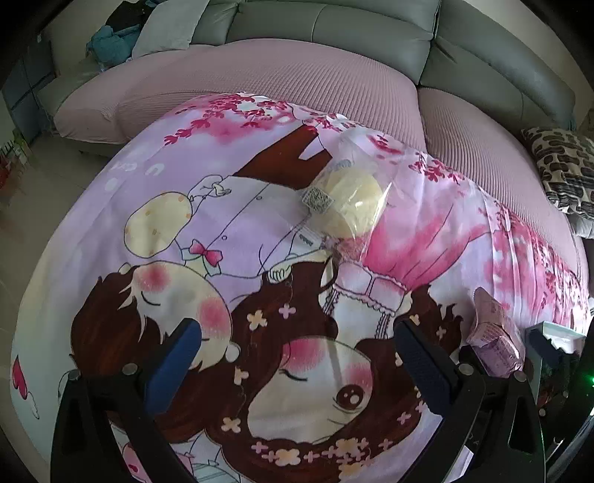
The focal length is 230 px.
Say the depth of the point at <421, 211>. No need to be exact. 21 cm
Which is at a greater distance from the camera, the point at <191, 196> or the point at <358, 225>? the point at <191, 196>
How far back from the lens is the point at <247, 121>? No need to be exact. 24 cm
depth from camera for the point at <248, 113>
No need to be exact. 25 cm
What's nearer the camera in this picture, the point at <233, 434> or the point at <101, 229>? the point at <233, 434>
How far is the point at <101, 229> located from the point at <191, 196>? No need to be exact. 10 cm
